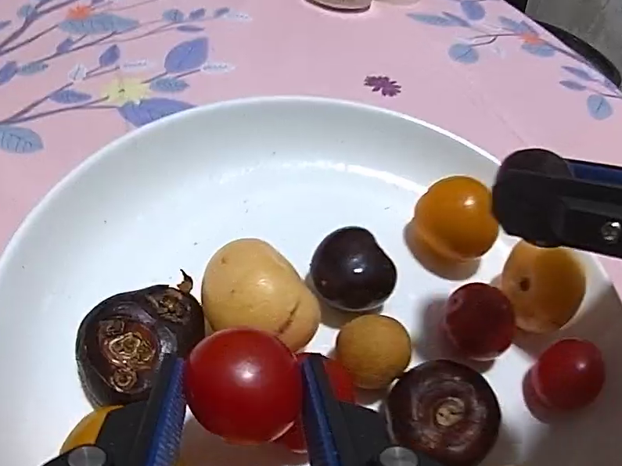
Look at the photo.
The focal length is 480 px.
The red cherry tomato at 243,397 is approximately one inch in width.
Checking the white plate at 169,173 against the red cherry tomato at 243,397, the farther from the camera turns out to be the white plate.
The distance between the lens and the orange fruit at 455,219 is seven inches.
